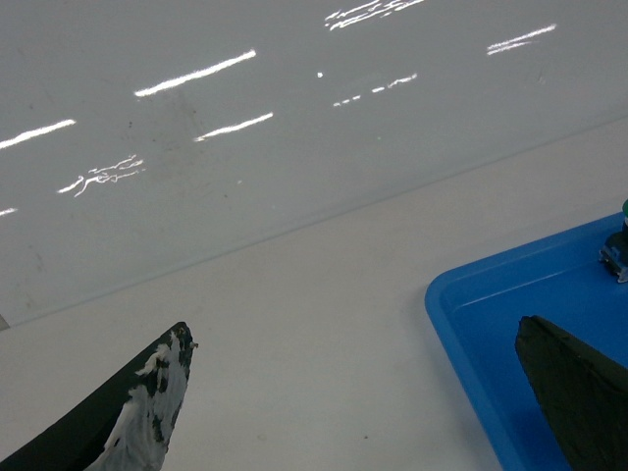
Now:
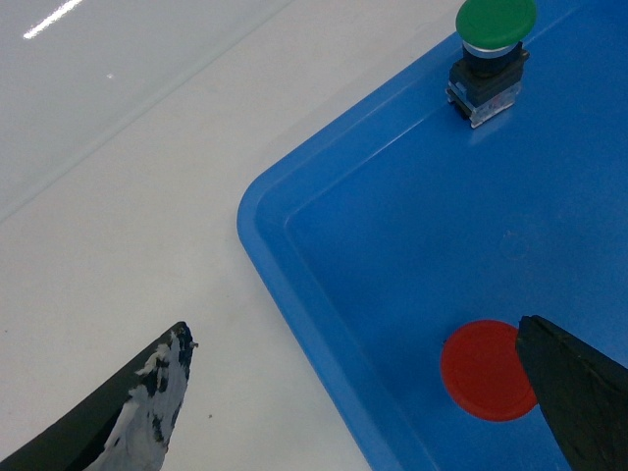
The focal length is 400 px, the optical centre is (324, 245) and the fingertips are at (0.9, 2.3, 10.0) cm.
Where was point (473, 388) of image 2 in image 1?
out of view
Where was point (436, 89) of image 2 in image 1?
[588, 250]
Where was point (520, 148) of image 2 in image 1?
out of view
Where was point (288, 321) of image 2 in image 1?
[458, 373]
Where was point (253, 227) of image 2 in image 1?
[438, 302]
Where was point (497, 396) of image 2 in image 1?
out of view
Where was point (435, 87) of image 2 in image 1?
[587, 249]
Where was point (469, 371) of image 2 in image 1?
out of view
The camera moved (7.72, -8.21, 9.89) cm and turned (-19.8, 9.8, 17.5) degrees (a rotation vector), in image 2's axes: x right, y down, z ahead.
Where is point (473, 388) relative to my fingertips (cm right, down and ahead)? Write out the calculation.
Same point in image 1: out of view, so can't triangulate
Depth ≈ 15.6 cm
Right of the camera = (x - centre x) × depth / focal length = (473 - 324) × 15.6 / 400 = 5.8 cm
Down from the camera = (y - centre y) × depth / focal length = (388 - 245) × 15.6 / 400 = 5.6 cm
Offset = (right, down, depth) - fingertips = (5.8, 5.6, 15.6) - (0.9, 2.3, 10.0) = (4.9, 3.3, 5.6) cm
Between the fingers? no
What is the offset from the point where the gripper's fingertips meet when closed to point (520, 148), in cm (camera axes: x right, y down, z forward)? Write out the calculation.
Same point in image 1: out of view, so can't triangulate
Depth ≈ 25.5 cm
Right of the camera = (x - centre x) × depth / focal length = (520 - 324) × 25.5 / 400 = 12.5 cm
Down from the camera = (y - centre y) × depth / focal length = (148 - 245) × 25.5 / 400 = -6.2 cm
Offset = (right, down, depth) - fingertips = (12.5, -6.2, 25.5) - (0.9, 2.3, 10.0) = (11.6, -8.5, 15.5) cm
Between the fingers? no
